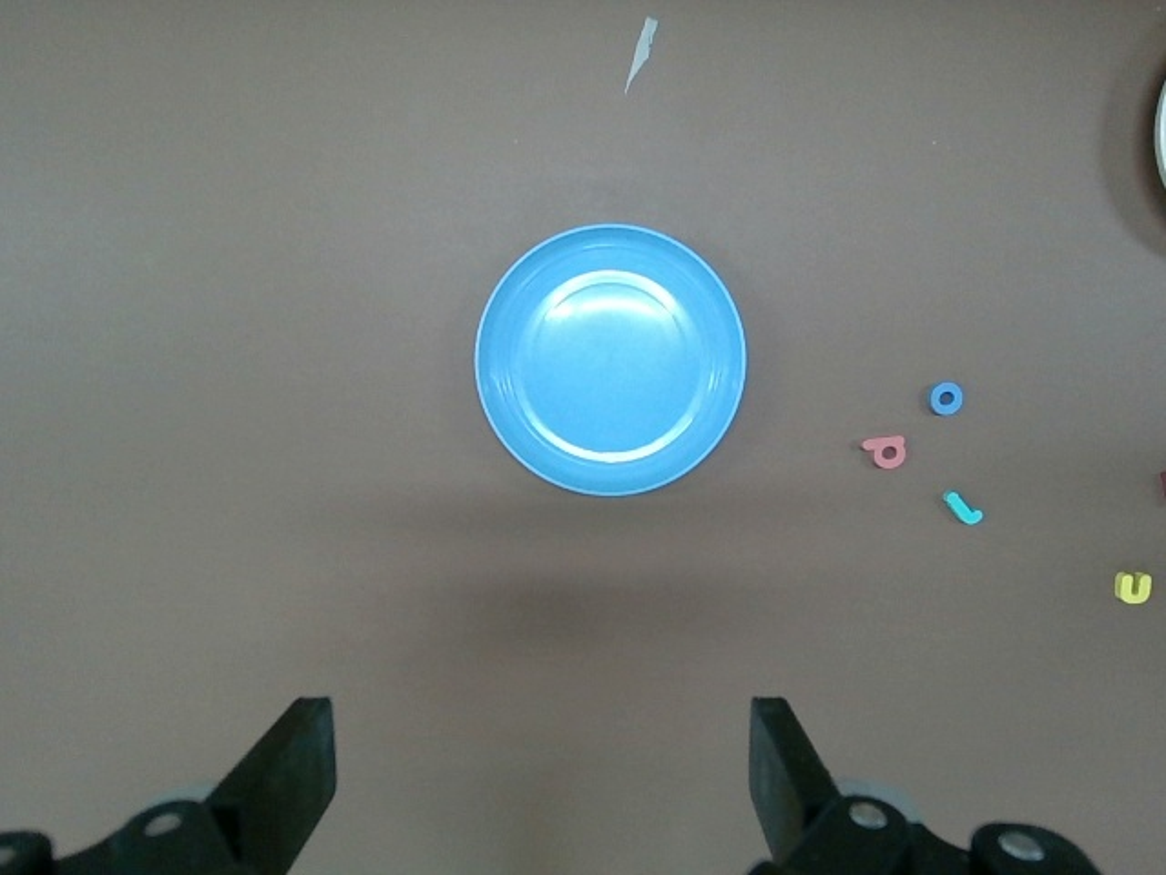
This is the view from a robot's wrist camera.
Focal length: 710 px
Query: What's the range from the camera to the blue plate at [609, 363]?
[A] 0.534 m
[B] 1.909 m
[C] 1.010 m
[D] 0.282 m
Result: A
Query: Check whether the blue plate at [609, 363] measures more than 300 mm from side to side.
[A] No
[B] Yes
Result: A
